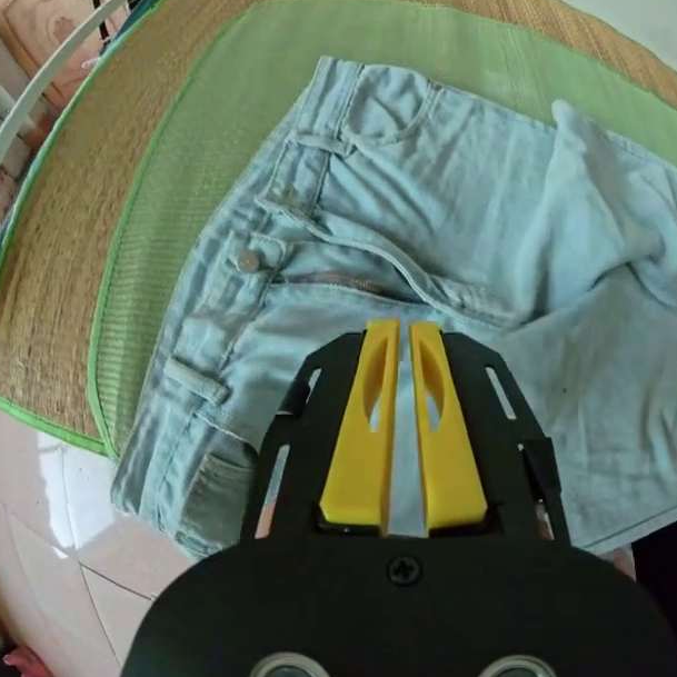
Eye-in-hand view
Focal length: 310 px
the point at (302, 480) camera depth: 2.8 in
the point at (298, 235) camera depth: 12.2 in
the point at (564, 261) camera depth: 10.7 in
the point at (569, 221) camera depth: 11.9 in
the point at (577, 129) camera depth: 12.6 in
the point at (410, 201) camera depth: 12.3 in
